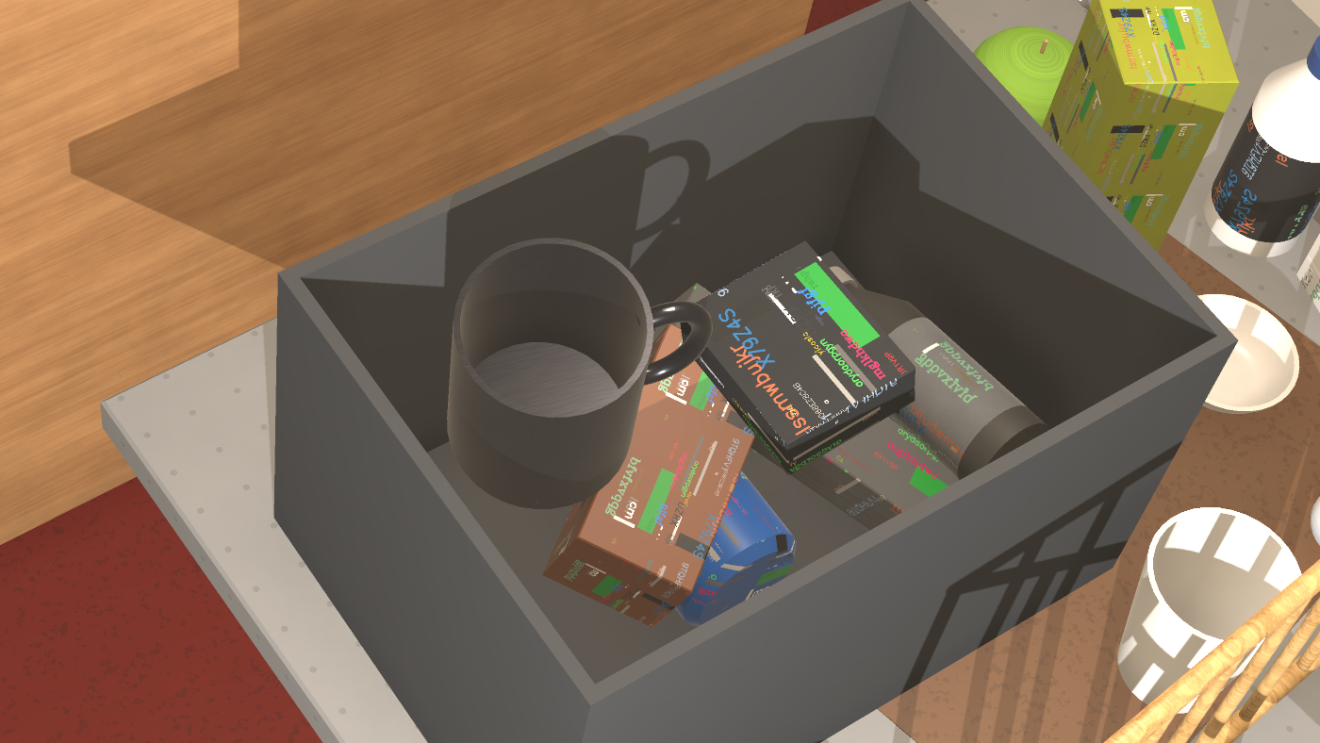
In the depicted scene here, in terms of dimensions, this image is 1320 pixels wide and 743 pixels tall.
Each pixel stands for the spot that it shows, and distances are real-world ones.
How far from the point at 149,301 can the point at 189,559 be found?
247mm

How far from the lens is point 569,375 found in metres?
1.259

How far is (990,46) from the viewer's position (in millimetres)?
1538

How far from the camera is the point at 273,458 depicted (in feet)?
4.544

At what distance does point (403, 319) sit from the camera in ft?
4.167

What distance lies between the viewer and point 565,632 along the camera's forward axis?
1.344 meters

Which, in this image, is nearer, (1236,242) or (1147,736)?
(1147,736)

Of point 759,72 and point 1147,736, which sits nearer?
point 1147,736

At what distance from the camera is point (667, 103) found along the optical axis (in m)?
1.273

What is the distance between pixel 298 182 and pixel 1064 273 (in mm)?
756

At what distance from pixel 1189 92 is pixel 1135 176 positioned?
0.241 ft

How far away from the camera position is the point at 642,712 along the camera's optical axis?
1.125 metres

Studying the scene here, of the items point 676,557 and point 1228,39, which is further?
point 1228,39

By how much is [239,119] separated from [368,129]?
13.5 centimetres

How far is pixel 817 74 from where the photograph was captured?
1.336m

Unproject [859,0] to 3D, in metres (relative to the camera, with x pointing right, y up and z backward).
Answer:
(0.193, 0.360, -2.482)

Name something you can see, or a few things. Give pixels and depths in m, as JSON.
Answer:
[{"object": "box", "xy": [801, 358], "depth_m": 1.233}, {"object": "cup", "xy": [1203, 589], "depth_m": 1.372}]

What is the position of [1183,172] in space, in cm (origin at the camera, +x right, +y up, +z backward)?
(29.7, 11.3, -144.9)
